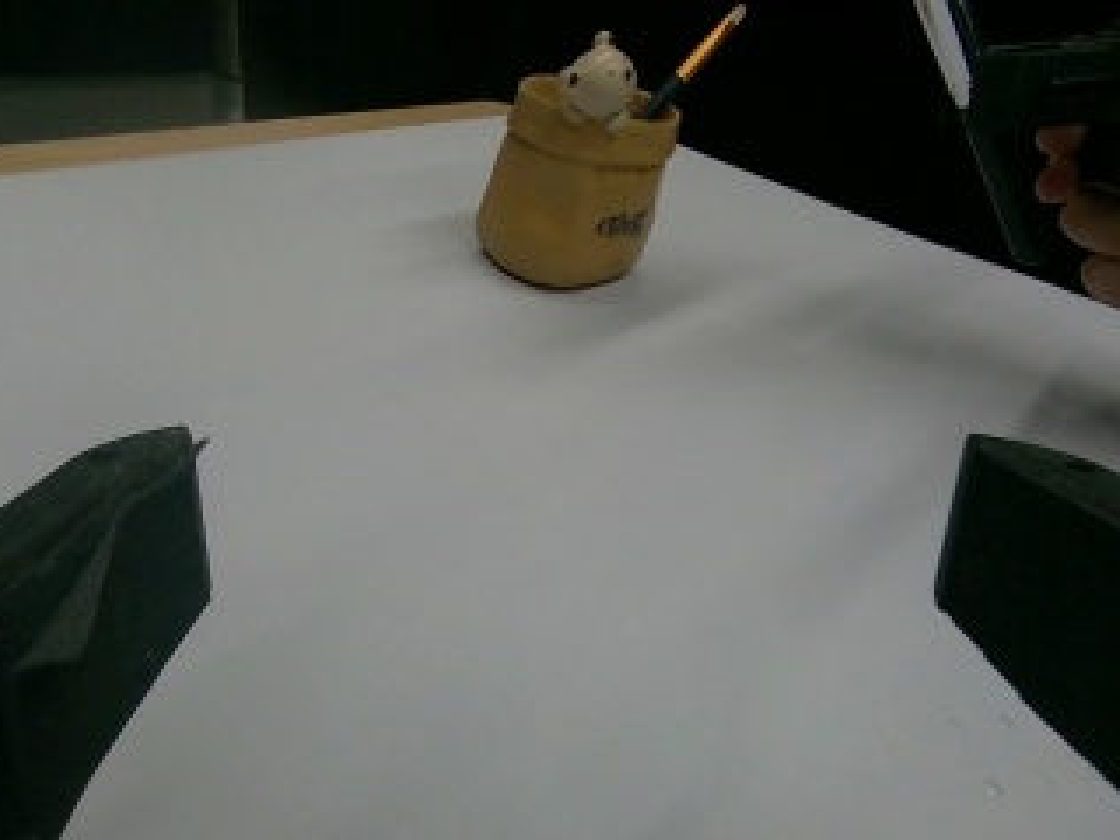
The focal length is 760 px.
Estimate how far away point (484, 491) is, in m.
0.23
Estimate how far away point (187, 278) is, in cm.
30.9
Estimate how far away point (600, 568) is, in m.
0.21
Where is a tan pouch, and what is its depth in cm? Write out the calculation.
Location: (572, 183)
Endpoints: (546, 284), (593, 119)
Size in pixels = sqrt((593 - 546)^2 + (284 - 119)^2) = 172 px
True size: about 7.2 cm
Depth = focal length * true size / size in pixels = 760 * 7.2 / 172 = 31.8 cm
